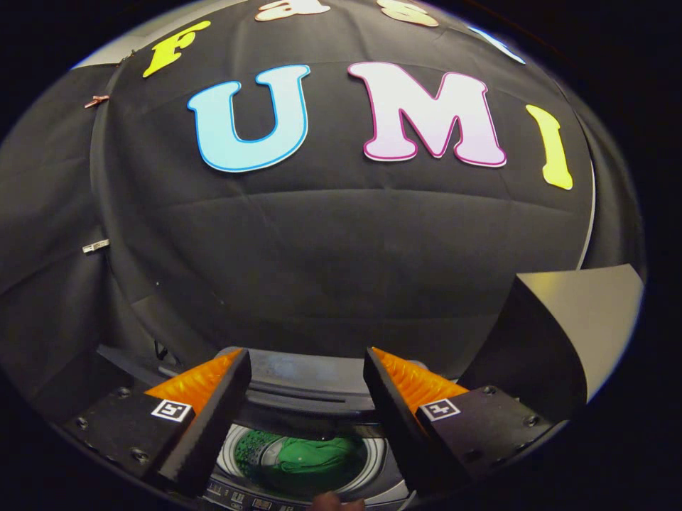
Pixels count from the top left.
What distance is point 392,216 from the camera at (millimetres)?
494 mm
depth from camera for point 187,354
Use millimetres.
775 mm
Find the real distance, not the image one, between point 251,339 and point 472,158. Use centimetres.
86.7 cm
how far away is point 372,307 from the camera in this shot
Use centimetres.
59.1 cm
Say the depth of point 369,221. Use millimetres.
503 mm
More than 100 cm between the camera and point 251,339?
No
